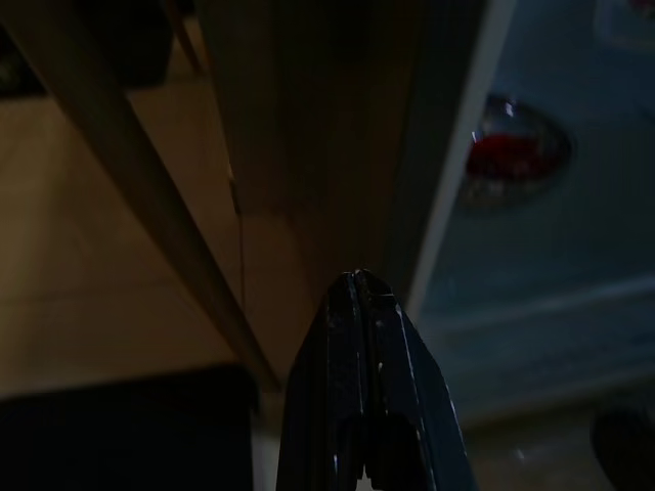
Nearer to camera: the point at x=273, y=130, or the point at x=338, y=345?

The point at x=338, y=345.

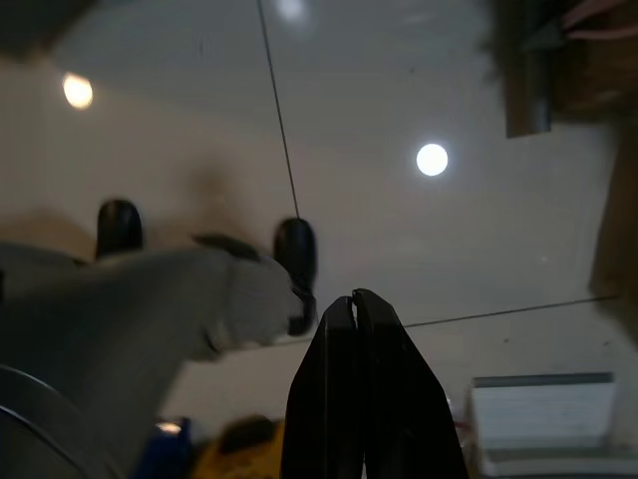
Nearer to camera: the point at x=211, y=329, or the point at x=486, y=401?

The point at x=211, y=329.

